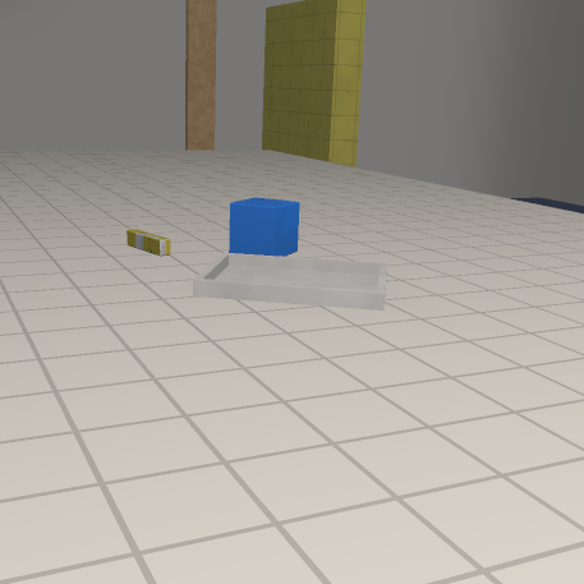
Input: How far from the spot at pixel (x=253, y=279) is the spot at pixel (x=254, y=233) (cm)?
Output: 9.5 cm
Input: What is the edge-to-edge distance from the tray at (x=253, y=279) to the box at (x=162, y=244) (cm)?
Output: 6.2 cm
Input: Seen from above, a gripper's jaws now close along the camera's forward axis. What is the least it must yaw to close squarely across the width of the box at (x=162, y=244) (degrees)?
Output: 48 degrees
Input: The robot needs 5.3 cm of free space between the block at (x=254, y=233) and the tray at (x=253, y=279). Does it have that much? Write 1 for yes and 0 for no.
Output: 0
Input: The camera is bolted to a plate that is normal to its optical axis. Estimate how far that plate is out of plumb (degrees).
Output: 14 degrees
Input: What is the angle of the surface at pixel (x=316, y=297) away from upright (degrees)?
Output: 0 degrees
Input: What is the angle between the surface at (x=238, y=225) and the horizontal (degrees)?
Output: 90 degrees
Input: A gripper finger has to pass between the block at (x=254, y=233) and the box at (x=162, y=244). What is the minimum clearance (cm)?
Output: 5.2 cm
